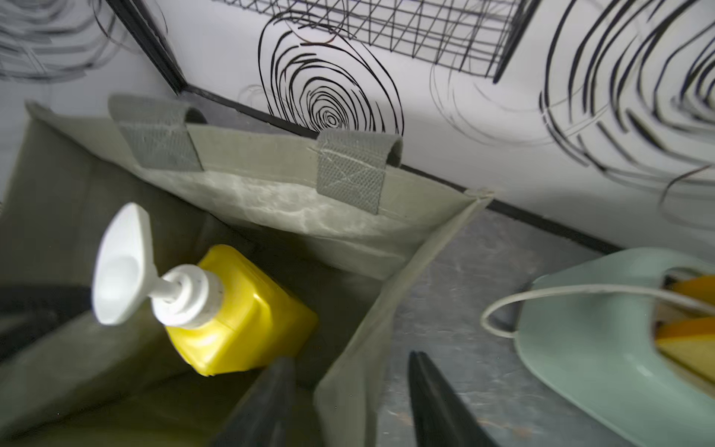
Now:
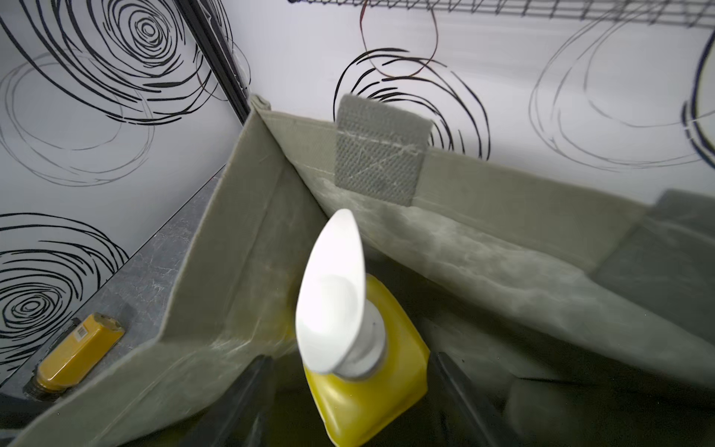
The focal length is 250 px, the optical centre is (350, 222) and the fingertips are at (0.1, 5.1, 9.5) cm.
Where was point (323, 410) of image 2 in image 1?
[185, 355]
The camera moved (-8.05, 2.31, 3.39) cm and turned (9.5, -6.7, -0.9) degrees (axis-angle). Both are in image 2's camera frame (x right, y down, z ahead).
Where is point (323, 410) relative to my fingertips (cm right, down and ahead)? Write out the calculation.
In image 1: (185, 355)
Lens distortion: small
With the camera's turn undone = (185, 355) rotated by (-9.5, 6.7, 0.9) degrees = (207, 399)
Disparity in x = 207 − 323 = -116 px
Pixels from centre = 207 − 350 = -143 px
Depth = (focal length × move right − pixels from centre × move ahead) / disparity = (250 × (-8.05) − (-143) × 3.39) / (-116) = (-2012.5 − (-484.77)) / (-116) = -1527.73 / (-116) = 13.2 cm
Right of the camera ≈ -1.4 cm
Down from the camera ≈ 9.3 cm
From the fingertips = (right, down, depth) − fingertips = (-1.4, 9.3, 13.2) − (0.1, 5.1, 9.5) = (-1.5, 4.2, 3.7) cm
Would closing now pinch that exact spot? no
